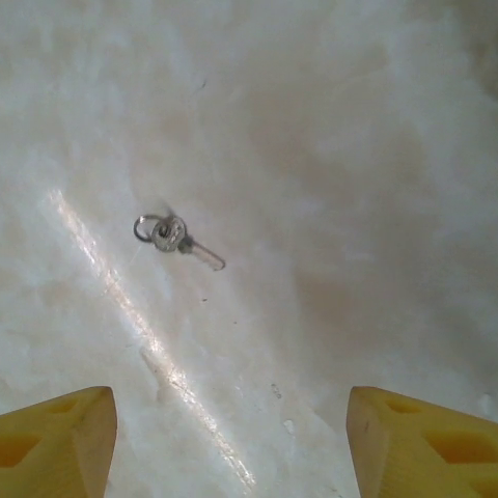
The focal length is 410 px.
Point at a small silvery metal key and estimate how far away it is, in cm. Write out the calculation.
Location: (177, 238)
Edges: (140, 216), (225, 261)
Size in the image = √((225 − 140)² + (261 − 216)²) = 96 px
Actual size ≈ 4.3 cm
Distance from the camera = focal length × actual size ÷ size in the image = 410 × 4.3 ÷ 96 = 18.4 cm
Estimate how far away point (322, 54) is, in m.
0.164
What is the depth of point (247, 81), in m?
0.168
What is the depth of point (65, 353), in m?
0.189
